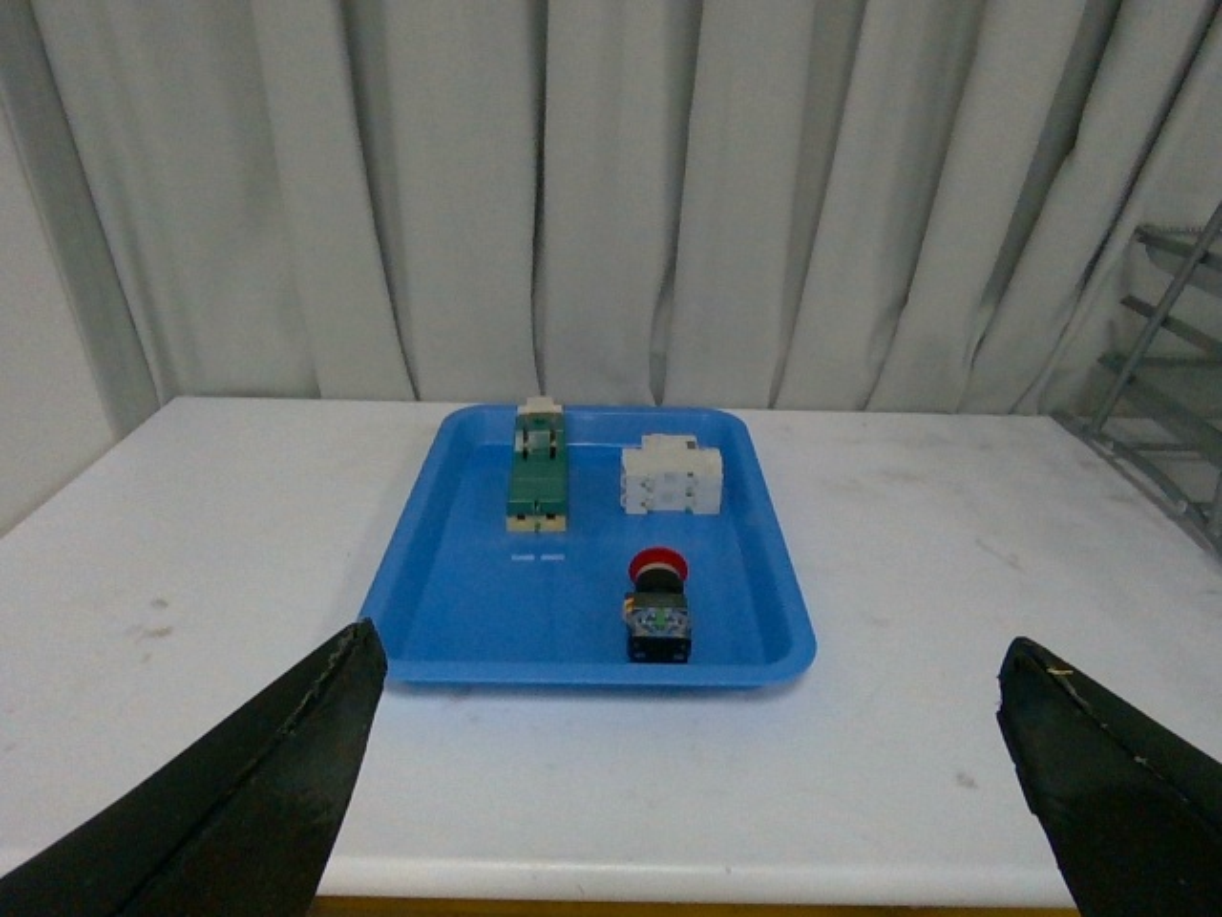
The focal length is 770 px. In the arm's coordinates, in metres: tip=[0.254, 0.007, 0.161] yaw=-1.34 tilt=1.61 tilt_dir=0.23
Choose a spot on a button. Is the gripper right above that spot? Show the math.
Button: pixel (657, 608)
Spot straight below the gripper: below the image
Error right in the image ≈ 0.024 m
Error up in the image ≈ 0.279 m
Image right, in the arm's axes = (cos(yaw), sin(yaw)) = (cos(-1.34), sin(-1.34)) = (0.229, -0.973)
Image up, in the arm's axes = (-sin(yaw), cos(yaw)) = (0.973, 0.229)
Move = error right × image right + error up × image up = 0.024 × (0.229, -0.973) + 0.279 × (0.973, 0.229) = (0.277, 0.041) m
New position = tip + move = (0.254, 0.007) + (0.277, 0.041) = (0.531, 0.048) m
Distance to move = √(0.277² + 0.041²) = 0.280 m
Lined up (within 0.02 m)? 0.280 ≥ 0.02, so no
